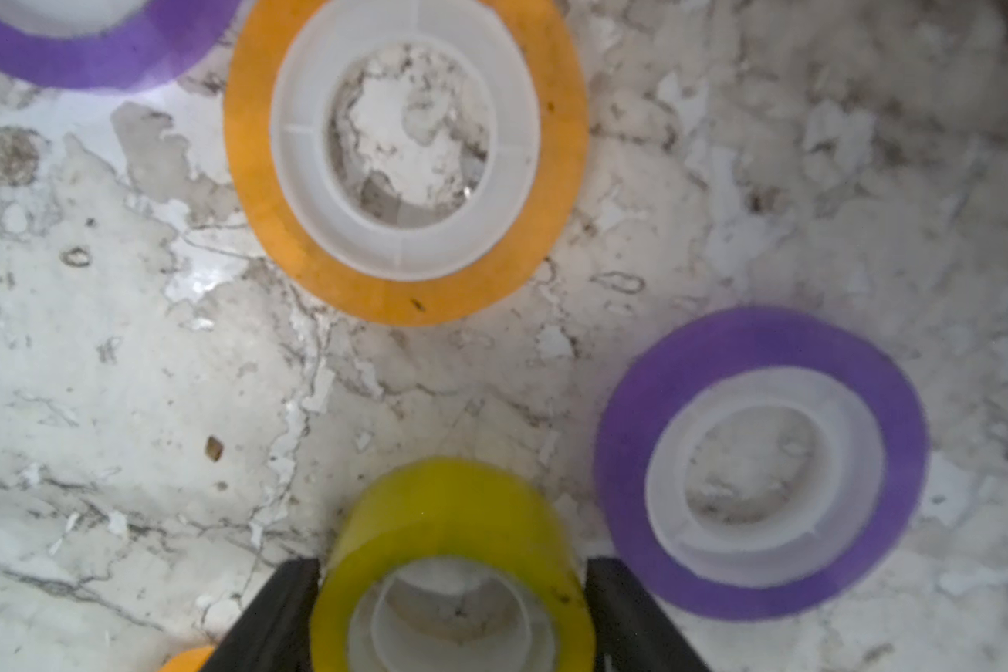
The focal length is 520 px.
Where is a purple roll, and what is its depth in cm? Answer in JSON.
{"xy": [756, 355], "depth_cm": 8.4}
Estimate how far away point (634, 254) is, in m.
0.09
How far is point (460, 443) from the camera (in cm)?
9.7
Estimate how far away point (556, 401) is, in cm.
9.5
